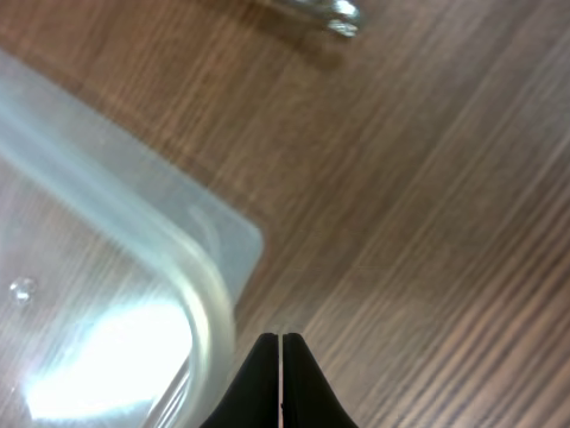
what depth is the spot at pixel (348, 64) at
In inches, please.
5.7 inches
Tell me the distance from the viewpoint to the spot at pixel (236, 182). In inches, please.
6.1 inches
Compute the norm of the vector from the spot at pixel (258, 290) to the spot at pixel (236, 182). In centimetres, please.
4.5 centimetres
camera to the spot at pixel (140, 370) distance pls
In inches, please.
6.6 inches
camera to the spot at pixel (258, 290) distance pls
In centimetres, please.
15.7 centimetres
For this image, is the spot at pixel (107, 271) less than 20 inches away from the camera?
Yep
